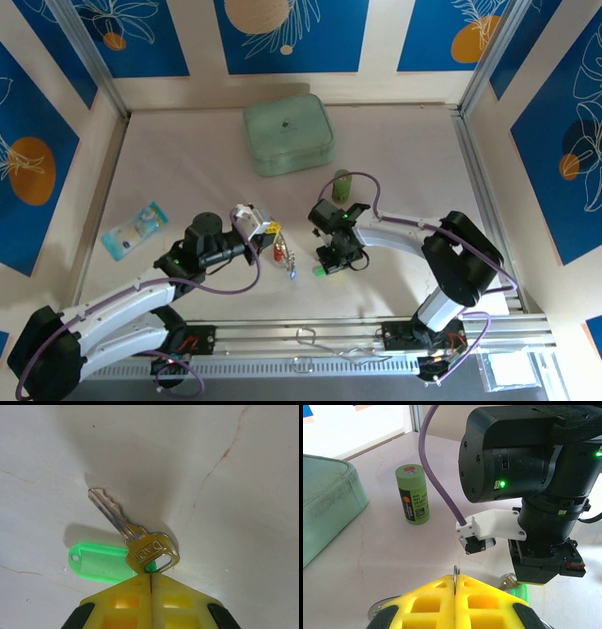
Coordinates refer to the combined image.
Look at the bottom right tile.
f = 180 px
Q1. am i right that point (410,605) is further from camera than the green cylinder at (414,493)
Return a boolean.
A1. False

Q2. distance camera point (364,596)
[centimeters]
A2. ~26.0 cm

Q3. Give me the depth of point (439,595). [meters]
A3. ~0.071 m

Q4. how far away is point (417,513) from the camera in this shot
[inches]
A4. ~13.7 in

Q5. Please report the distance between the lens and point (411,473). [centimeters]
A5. ~30.6 cm

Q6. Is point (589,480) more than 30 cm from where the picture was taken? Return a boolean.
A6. False

